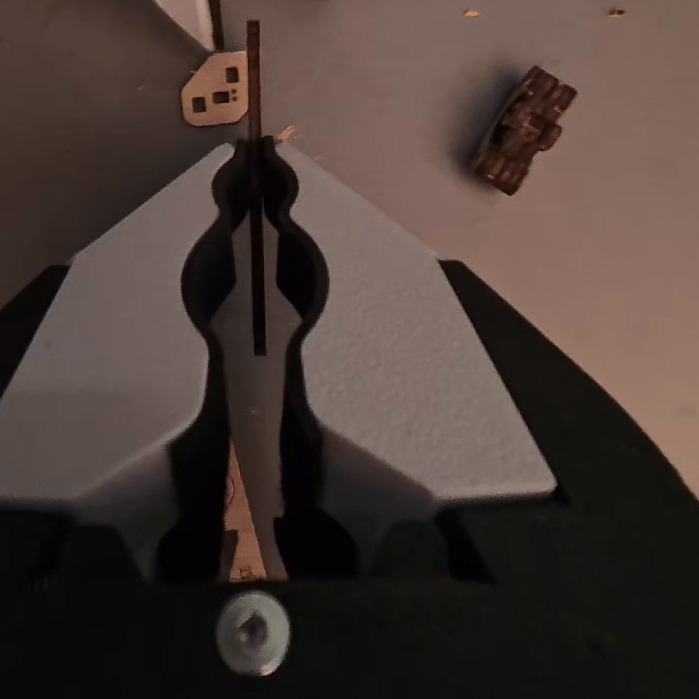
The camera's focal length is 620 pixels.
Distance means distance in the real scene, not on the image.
What's the straight distance from point (371, 525) over to point (696, 144)?
Answer:
0.148 meters
Is point (371, 525) or is point (605, 344) the farther one from the camera?
Answer:
I'd go with point (605, 344).
Which is more close to camera, point (353, 292) or point (696, 144)?
Answer:
Closer: point (353, 292)
